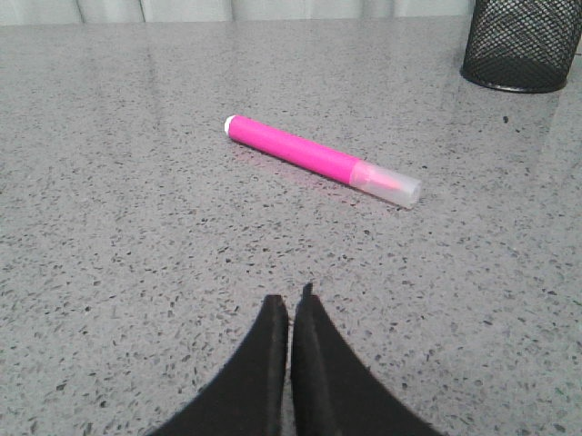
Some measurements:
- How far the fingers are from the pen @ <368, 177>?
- 13.4cm
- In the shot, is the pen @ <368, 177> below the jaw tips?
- no
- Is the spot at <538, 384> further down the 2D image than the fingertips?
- yes
